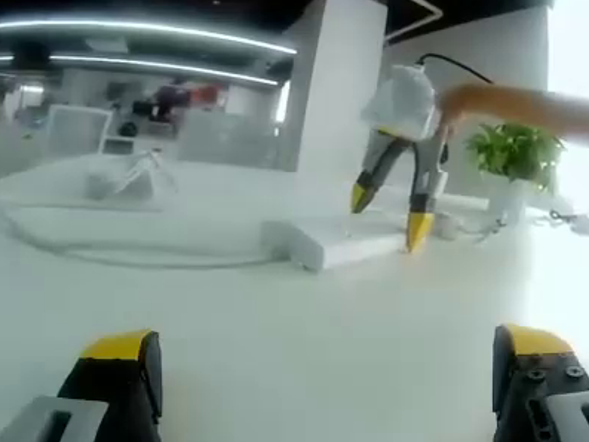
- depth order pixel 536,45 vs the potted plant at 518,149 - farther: pixel 536,45
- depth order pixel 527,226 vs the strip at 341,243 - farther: pixel 527,226
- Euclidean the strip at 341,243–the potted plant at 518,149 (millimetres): 855
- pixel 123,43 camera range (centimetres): 336
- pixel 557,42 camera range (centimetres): 140
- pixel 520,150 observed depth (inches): 31
